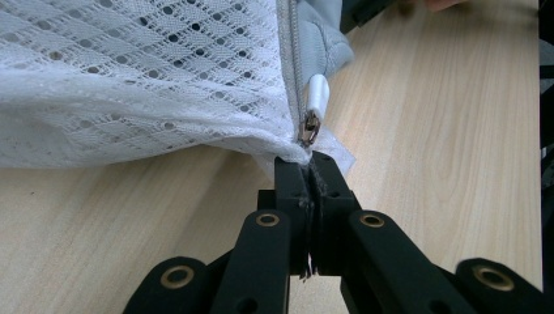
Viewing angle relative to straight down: 25 degrees
